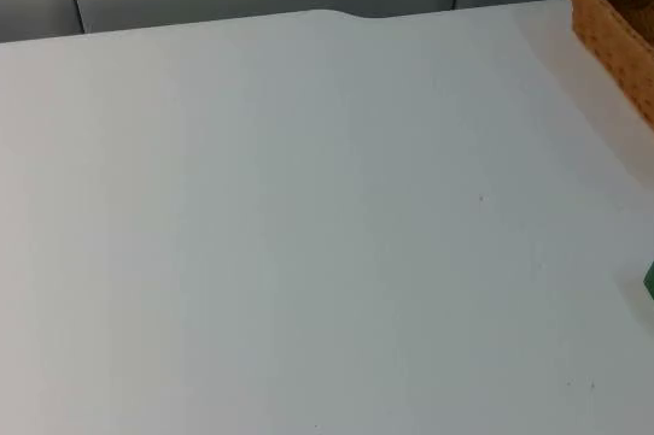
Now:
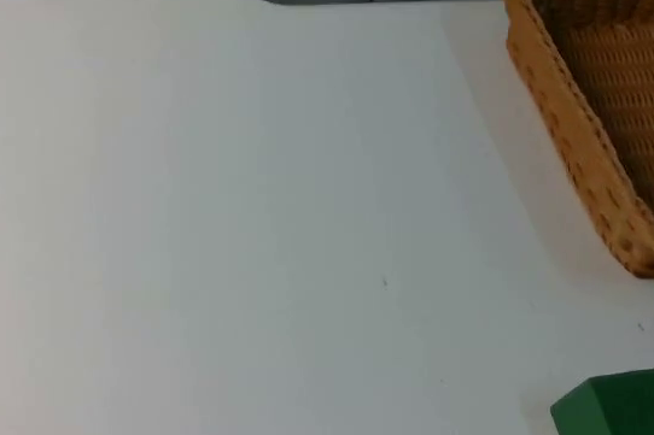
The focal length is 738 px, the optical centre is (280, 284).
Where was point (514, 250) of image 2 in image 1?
[596, 170]
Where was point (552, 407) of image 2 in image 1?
[644, 279]
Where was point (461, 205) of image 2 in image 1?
[544, 142]
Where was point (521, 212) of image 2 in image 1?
[600, 144]
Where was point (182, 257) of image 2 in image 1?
[305, 191]
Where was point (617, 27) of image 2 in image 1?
out of view
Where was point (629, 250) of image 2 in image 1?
out of view
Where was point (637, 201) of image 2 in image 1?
out of view
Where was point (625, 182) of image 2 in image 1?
out of view
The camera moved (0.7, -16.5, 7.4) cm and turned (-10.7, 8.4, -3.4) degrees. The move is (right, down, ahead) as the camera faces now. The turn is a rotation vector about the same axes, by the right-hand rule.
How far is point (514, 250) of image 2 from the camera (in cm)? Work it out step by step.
Same point in image 1: (596, 170)
Lens distortion: small
With the camera's turn undone = (596, 170) rotated by (10.7, -8.4, 3.4) degrees = (495, 49)
Shift in y = 49 - 250 = -201 px
Pixels from centre = 49 - 284 = -235 px
Depth = (focal length × move down - pixels from centre × move ahead) / shift = (738 × (-16.5) - (-235) × 7.4) / (-201) = (-12177 - (-1739)) / (-201) = -10438 / (-201) = 51.9 cm
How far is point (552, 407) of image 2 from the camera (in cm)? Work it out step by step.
Same point in image 1: (644, 279)
Lens distortion: small
With the camera's turn undone = (644, 279) rotated by (10.7, -8.4, 3.4) degrees = (526, 161)
Shift in y = 161 - 407 = -246 px
Pixels from centre = 161 - 284 = -123 px
Depth = (focal length × move down - pixels from centre × move ahead) / shift = (738 × (-16.5) - (-123) × 7.4) / (-246) = (-12177 - (-910.2)) / (-246) = -11266.8 / (-246) = 45.8 cm
